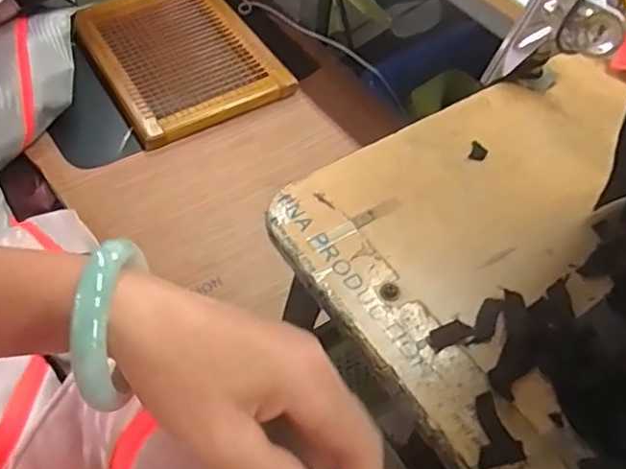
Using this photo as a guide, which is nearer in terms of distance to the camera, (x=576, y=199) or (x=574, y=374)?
(x=574, y=374)

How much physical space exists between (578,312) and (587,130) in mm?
185

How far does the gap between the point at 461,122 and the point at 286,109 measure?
39.5cm

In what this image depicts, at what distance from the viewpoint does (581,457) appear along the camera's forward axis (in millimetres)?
336

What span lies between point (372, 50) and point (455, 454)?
0.796 meters

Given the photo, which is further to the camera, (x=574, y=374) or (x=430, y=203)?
(x=430, y=203)

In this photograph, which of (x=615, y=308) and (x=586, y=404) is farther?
(x=615, y=308)

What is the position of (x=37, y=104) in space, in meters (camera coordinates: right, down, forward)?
(-0.363, -0.173, 0.724)

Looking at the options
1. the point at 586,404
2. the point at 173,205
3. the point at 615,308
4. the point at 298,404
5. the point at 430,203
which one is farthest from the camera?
the point at 173,205

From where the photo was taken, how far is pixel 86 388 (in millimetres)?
221

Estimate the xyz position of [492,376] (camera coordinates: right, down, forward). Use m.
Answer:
(0.103, 0.084, 0.360)

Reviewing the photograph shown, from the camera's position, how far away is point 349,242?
411 mm

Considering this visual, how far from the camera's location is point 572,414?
13.78 inches

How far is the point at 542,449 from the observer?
33.8 centimetres

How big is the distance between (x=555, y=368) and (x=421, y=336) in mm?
77

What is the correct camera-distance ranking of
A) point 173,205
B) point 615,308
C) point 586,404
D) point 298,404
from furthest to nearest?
point 173,205 > point 615,308 > point 586,404 > point 298,404

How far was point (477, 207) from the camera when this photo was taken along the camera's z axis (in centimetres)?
43.8

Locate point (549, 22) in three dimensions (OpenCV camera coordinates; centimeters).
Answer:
(17.9, -16.4, 48.6)

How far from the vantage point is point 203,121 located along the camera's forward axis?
0.792m

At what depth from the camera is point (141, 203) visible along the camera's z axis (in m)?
0.719

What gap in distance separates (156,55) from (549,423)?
2.375 ft

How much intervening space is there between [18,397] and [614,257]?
1.338 feet

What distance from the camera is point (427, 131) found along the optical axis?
0.475m
